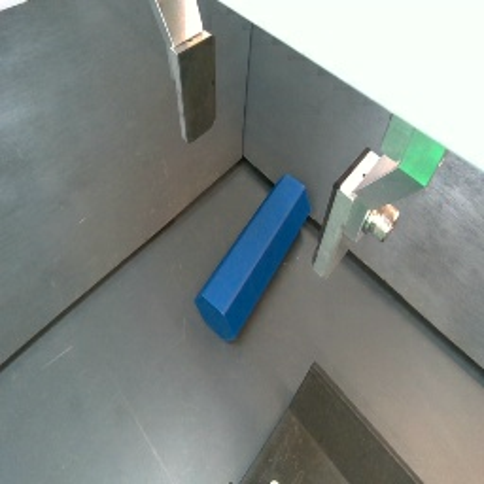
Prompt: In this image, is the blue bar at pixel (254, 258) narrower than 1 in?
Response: no

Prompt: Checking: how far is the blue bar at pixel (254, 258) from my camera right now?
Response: 287 mm

